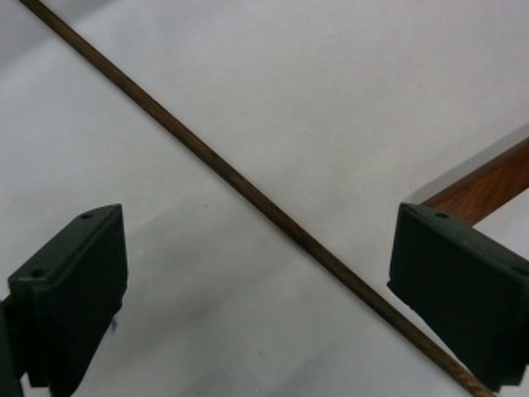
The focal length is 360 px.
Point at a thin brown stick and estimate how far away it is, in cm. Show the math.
Location: (471, 199)
Opposite edges: (501, 154), (523, 190)
Size in pixels = √((523 − 501)² + (190 − 154)²) = 42 px
Actual size ≈ 1.6 cm
Depth = focal length × actual size / size in pixels = 360 × 1.6 / 42 = 13.7 cm
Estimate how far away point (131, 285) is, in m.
0.123
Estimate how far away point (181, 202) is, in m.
0.125
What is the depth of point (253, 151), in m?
0.128
